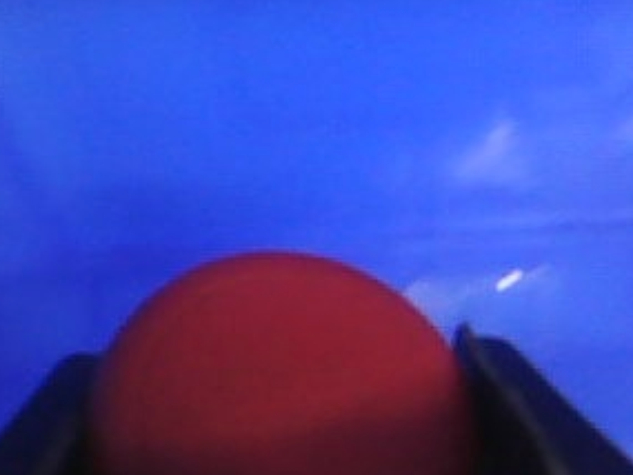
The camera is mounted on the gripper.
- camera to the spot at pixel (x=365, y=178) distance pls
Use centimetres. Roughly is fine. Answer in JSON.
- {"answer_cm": 19}
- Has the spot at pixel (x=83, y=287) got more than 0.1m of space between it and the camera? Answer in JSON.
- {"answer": true}
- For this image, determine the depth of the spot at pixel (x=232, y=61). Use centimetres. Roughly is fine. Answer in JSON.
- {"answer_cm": 15}
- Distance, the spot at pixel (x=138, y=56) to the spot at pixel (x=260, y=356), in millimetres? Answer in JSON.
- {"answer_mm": 63}
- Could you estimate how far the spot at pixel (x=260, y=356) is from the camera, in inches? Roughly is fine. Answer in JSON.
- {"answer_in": 4}
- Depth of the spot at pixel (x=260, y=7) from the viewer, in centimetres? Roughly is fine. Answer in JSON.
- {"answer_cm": 14}
